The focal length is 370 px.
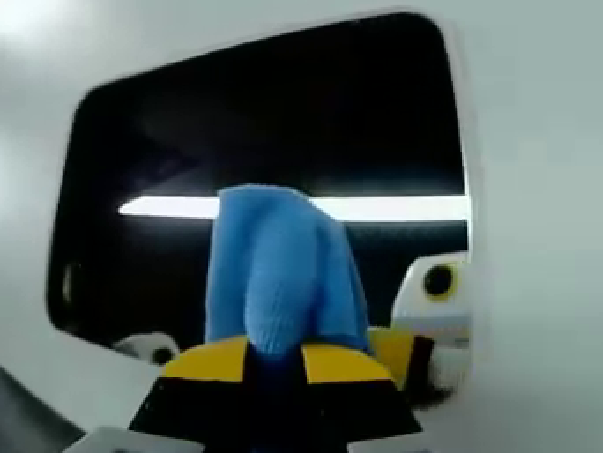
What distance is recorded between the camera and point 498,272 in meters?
0.121

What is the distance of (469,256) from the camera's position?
0.396 feet

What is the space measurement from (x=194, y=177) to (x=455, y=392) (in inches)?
5.63

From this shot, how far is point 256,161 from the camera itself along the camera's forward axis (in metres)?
0.156

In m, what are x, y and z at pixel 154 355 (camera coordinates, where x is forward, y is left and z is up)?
(0.161, 0.068, -0.064)

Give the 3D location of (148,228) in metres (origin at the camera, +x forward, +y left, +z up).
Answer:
(0.173, 0.075, -0.002)

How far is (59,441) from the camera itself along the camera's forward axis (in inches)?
7.56

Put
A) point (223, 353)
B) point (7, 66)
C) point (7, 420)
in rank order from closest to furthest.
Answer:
point (223, 353)
point (7, 420)
point (7, 66)

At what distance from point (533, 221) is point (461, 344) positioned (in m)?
0.051

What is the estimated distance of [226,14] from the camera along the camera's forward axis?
183 mm

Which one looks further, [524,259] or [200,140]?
[200,140]

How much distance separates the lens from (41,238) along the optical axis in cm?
21.3

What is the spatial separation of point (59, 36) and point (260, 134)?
0.875 feet

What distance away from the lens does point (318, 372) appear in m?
0.094

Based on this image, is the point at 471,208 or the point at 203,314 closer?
the point at 471,208

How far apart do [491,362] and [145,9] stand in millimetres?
287

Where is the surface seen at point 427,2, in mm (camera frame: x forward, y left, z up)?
(142, -62, 100)

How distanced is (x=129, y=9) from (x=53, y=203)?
0.509 feet

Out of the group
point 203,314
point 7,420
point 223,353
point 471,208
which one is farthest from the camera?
point 7,420

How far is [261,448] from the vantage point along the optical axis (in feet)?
0.320

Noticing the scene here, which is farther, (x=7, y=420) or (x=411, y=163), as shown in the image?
(x=7, y=420)

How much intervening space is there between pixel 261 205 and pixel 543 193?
105mm

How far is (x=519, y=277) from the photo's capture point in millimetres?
118
